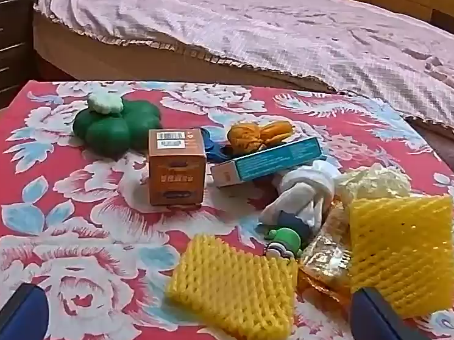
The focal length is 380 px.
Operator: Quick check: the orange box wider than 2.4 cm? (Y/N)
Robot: Y.
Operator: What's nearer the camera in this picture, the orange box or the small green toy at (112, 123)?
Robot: orange box
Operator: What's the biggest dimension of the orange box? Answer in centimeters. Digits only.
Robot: 6.1
